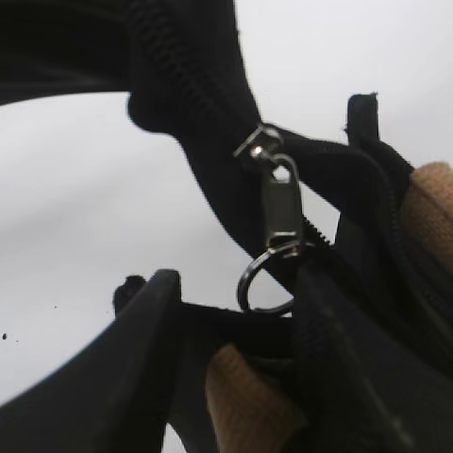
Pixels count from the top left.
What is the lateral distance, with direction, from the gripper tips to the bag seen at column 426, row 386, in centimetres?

2.7 cm to the right

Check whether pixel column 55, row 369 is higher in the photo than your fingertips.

no

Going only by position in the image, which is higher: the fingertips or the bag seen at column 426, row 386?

the fingertips

